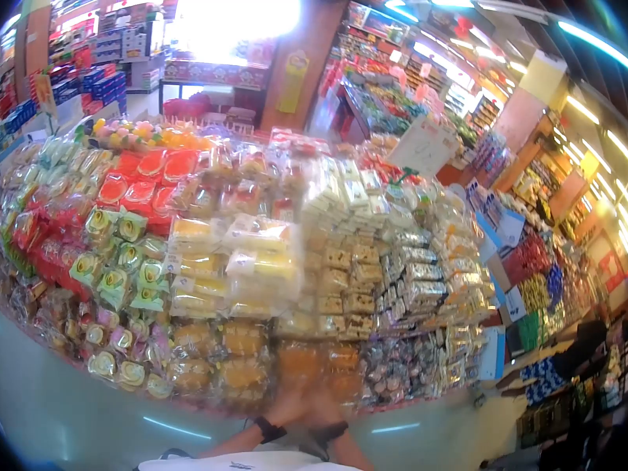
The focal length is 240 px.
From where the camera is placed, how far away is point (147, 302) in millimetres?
486

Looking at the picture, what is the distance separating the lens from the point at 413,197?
811 mm

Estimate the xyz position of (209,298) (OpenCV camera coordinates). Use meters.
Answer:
(-0.259, 0.156, 0.543)

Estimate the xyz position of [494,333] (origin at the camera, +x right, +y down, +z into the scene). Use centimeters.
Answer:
(81.1, 44.4, 79.0)

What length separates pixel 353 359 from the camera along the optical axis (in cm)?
70.3

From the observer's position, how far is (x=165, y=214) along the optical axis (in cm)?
56.9

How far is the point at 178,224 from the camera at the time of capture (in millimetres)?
521

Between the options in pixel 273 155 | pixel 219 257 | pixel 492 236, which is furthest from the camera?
pixel 273 155

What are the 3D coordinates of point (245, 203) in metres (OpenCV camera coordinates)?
(-0.175, -0.081, 0.590)

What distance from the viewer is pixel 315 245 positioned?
2.354 feet

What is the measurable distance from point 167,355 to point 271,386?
0.962ft

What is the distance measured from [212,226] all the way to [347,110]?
352.6 cm

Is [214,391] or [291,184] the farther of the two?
[291,184]

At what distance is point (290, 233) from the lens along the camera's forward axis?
1.870ft

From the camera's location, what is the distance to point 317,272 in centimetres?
69.1

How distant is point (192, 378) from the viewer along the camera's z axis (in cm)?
46.2

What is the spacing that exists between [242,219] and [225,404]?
494 millimetres

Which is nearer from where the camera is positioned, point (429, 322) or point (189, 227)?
point (189, 227)

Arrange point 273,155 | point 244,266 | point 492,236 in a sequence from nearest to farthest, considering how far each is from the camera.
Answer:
point 244,266
point 492,236
point 273,155

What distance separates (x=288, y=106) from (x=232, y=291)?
2177 millimetres

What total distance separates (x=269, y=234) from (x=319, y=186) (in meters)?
0.19

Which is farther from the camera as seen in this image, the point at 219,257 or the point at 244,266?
the point at 219,257

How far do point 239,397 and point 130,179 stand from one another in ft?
2.34
